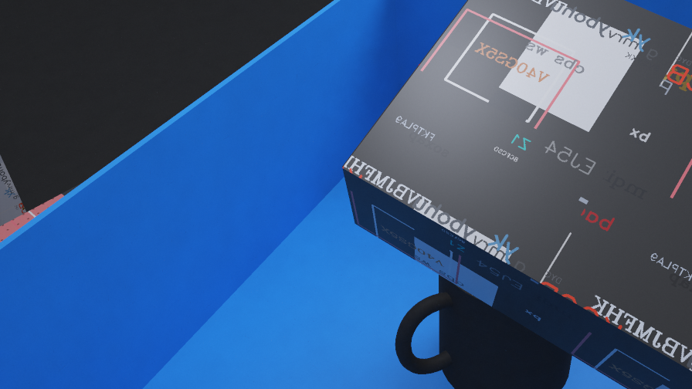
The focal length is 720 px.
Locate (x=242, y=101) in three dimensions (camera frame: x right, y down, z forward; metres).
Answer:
(-0.074, -0.067, 0.511)

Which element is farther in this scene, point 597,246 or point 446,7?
point 446,7

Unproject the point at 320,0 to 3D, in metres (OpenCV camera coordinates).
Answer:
(-0.095, -0.735, 2.708)

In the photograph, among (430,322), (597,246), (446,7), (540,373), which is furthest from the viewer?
(446,7)

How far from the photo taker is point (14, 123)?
7.077ft

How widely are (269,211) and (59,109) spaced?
1838mm

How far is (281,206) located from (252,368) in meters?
0.145

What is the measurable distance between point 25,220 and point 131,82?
172.6cm

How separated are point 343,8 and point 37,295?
33.6 centimetres

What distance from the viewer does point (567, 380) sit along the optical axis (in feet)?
1.560

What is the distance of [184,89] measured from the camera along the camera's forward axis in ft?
7.344

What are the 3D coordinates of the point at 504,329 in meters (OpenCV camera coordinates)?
(0.092, 0.079, 0.415)

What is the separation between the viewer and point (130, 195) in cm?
44.0

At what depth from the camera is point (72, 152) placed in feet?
6.556

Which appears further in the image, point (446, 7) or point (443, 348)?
point (446, 7)

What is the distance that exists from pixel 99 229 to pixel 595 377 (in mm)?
332

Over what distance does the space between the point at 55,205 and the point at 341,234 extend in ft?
0.883

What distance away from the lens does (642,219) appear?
307 millimetres

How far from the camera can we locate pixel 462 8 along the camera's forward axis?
14.28 inches

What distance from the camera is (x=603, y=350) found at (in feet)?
1.050

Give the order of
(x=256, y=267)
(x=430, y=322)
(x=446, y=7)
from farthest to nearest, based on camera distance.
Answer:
(x=446, y=7)
(x=256, y=267)
(x=430, y=322)

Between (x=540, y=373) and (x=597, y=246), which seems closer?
(x=597, y=246)

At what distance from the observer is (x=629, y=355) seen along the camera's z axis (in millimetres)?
307
